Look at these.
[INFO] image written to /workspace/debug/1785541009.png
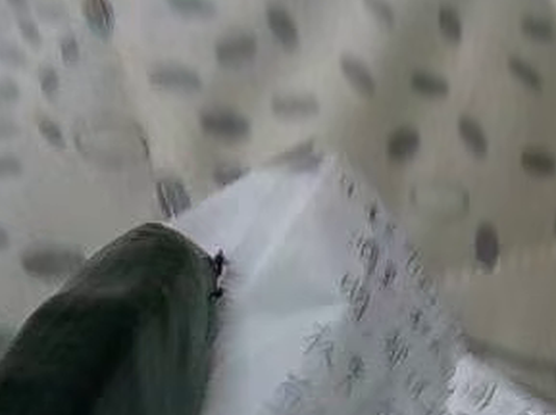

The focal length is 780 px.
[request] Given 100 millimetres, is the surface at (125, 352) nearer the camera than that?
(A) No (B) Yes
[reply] (B)
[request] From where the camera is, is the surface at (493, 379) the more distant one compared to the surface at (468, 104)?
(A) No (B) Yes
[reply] (A)
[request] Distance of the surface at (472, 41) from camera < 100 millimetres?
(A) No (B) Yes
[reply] (A)
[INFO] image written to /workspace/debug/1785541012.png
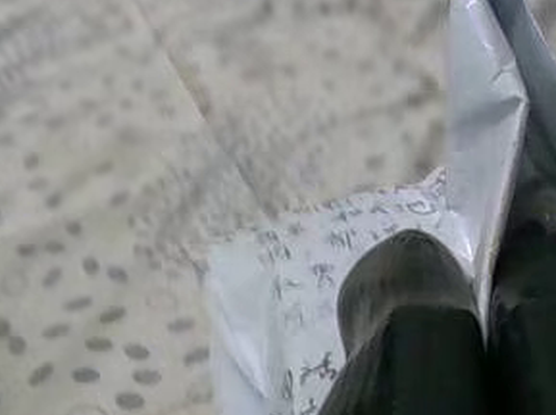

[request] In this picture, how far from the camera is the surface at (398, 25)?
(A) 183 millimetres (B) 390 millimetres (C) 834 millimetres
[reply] (B)
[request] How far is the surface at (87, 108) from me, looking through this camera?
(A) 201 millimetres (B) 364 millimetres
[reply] (B)
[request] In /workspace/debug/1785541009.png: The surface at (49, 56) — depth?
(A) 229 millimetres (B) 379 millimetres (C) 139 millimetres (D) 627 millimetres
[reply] (C)
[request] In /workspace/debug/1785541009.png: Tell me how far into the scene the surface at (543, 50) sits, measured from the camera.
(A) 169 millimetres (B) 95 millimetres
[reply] (A)
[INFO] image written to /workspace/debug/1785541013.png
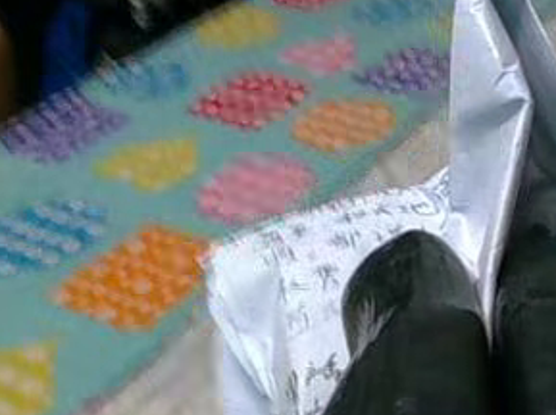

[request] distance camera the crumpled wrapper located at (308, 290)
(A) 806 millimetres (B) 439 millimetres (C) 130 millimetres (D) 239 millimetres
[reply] (C)
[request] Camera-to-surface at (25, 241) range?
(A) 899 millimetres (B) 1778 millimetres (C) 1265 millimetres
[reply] (A)
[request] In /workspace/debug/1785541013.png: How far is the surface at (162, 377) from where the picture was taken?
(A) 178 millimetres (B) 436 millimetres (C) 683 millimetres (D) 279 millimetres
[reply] (C)
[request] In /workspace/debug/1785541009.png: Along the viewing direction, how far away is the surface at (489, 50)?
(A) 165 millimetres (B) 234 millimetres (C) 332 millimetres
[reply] (A)
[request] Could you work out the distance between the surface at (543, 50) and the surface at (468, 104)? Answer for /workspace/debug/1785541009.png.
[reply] 27 millimetres.
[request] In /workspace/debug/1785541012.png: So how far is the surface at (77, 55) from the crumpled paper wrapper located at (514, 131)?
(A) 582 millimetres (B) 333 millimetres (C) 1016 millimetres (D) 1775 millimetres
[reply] (B)
